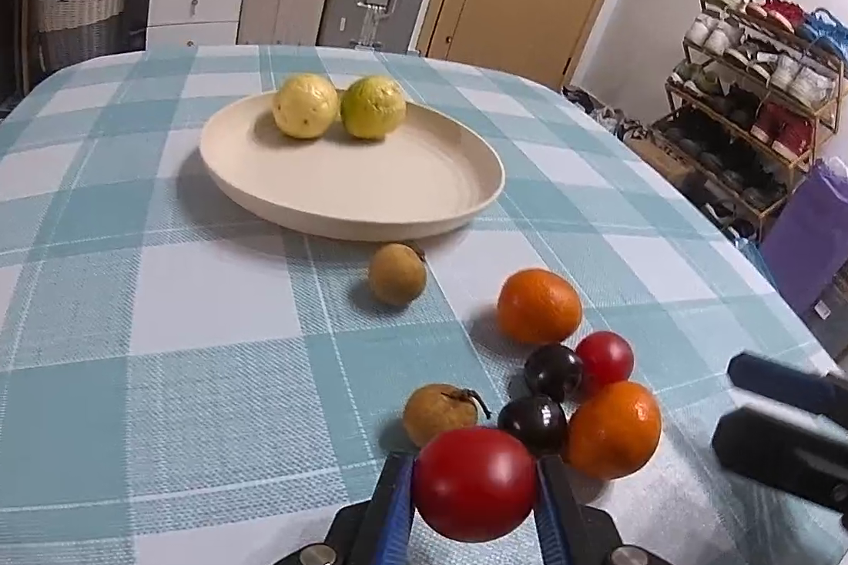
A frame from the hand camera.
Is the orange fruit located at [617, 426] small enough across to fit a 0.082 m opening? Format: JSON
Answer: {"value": true}
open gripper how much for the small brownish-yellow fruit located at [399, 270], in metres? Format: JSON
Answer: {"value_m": 0.027}
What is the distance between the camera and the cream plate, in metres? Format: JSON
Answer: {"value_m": 0.306}
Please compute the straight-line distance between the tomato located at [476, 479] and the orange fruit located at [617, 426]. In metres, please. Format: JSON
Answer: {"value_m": 0.082}
